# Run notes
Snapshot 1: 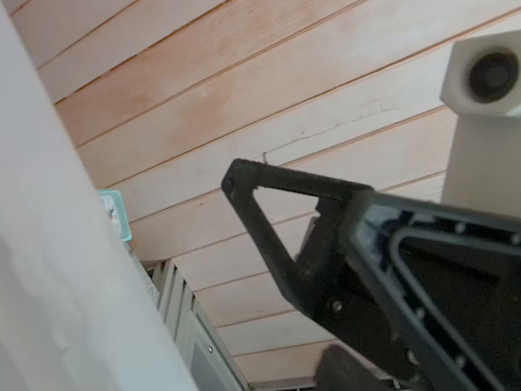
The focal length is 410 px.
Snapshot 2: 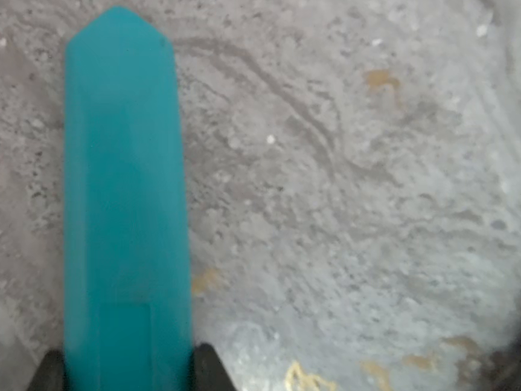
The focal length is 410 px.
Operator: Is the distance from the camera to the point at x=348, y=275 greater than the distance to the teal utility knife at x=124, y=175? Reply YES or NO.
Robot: YES
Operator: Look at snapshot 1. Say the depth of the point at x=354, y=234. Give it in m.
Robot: 0.129 m
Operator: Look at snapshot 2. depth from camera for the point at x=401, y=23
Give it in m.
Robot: 0.109 m
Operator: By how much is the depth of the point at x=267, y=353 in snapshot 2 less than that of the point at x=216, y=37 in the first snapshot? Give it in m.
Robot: 0.352 m
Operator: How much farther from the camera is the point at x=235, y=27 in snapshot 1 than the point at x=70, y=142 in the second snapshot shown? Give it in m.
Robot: 0.382 m
